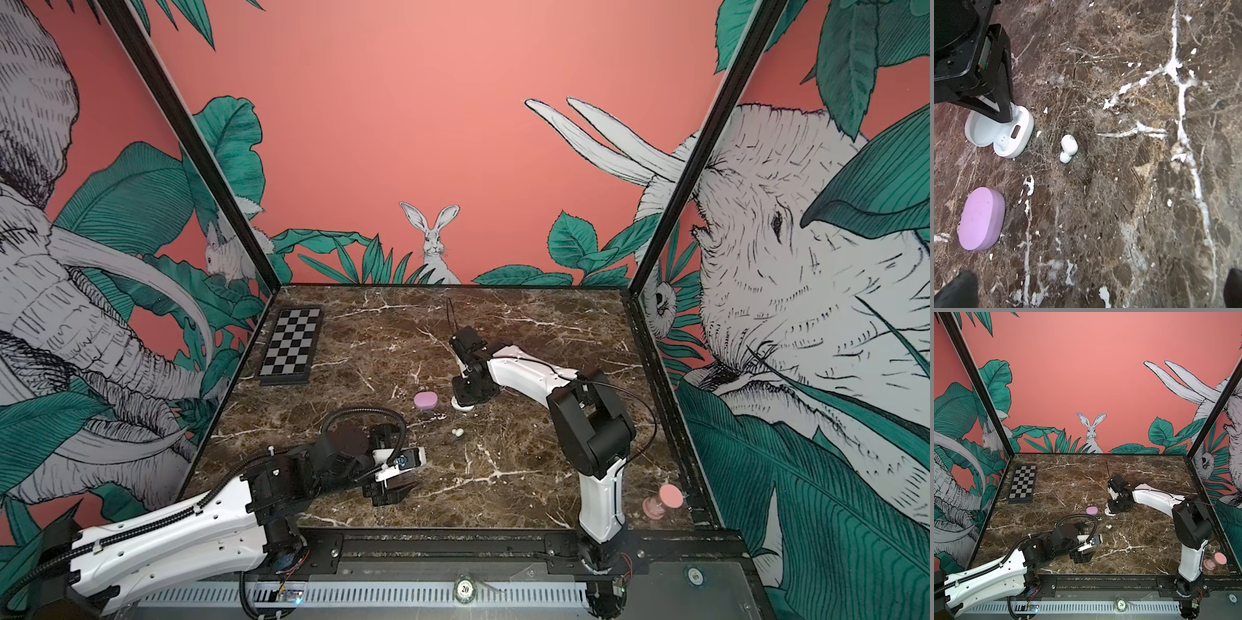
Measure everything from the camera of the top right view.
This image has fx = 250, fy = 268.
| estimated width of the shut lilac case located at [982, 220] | 45 millimetres |
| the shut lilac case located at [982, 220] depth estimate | 257 millimetres |
